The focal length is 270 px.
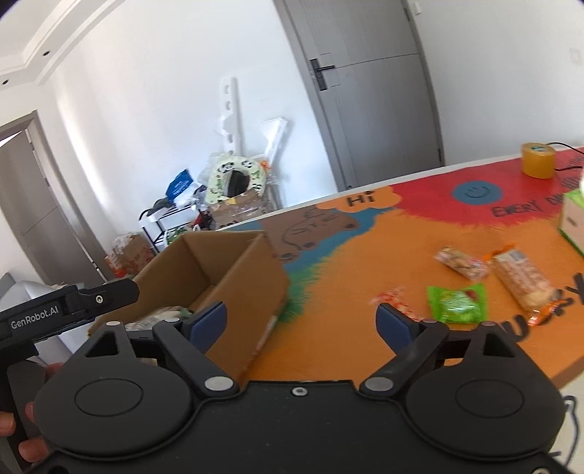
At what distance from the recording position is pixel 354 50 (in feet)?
4.787

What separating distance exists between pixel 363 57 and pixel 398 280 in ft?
5.752

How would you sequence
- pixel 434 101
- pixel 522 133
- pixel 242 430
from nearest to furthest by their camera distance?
1. pixel 242 430
2. pixel 522 133
3. pixel 434 101

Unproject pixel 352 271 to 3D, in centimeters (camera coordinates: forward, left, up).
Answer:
(34.8, -6.7, -3.9)

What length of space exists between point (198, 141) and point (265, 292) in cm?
190.4

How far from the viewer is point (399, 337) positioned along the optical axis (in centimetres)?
10.1

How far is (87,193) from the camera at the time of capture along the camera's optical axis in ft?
6.876

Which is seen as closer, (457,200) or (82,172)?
(457,200)

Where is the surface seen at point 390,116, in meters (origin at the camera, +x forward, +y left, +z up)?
(1.689, -0.627, 0.866)

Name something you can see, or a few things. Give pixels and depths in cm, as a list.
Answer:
- mat [365, 263]: 35.2 cm
- loose snacks [458, 303]: 21.7 cm

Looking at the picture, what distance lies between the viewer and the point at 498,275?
0.242 meters

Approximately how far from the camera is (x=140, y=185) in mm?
2065

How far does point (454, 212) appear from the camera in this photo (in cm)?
37.3

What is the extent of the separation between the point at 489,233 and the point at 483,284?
0.099m

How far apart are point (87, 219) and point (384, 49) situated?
9.852 feet

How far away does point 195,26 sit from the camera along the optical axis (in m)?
1.365

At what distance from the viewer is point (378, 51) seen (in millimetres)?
1445

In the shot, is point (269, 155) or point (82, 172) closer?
point (269, 155)
